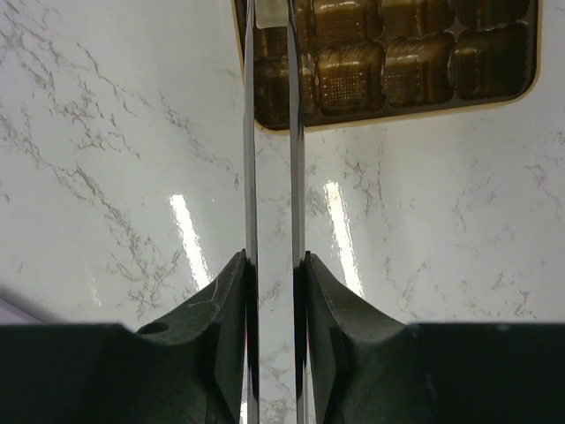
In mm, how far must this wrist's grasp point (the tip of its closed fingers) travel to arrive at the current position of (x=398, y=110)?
134

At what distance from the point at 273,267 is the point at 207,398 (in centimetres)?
23.9

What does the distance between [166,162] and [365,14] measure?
7.40 inches

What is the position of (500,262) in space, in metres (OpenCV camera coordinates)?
(0.189, 0.043, 0.295)

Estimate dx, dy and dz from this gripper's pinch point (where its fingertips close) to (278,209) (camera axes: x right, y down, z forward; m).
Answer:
(0.000, -0.023, 0.144)

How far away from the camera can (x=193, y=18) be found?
0.861 ft

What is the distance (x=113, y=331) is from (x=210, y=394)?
0.04m

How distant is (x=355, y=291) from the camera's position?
307 millimetres

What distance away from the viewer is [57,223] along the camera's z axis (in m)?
0.30

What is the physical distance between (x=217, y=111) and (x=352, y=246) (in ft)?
0.52

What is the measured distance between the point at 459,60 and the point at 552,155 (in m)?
0.13

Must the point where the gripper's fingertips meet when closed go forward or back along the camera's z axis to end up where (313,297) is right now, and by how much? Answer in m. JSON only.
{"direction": "back", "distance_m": 0.042}

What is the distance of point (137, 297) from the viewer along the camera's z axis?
31.7 centimetres

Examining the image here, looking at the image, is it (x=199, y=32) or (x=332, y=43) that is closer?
(x=332, y=43)

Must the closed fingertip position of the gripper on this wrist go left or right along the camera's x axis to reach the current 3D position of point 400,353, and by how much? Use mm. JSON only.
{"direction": "right", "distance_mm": 16}

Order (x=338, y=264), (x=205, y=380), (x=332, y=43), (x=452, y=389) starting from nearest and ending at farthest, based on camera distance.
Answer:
(x=452, y=389)
(x=205, y=380)
(x=332, y=43)
(x=338, y=264)

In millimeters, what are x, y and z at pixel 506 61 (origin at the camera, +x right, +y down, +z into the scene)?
(145, -97, 220)

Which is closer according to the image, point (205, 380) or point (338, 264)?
point (205, 380)

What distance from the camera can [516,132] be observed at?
0.27 metres

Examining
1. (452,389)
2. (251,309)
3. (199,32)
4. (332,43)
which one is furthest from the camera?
(199,32)

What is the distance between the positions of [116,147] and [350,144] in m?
0.19

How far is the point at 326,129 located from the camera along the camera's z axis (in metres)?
0.22

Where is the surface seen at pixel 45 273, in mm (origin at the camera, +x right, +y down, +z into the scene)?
(-217, 56, 316)

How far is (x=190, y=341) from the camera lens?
0.06 metres

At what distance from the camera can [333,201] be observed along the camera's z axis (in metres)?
0.29

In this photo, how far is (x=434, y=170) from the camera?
280mm

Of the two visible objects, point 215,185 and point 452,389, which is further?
point 215,185
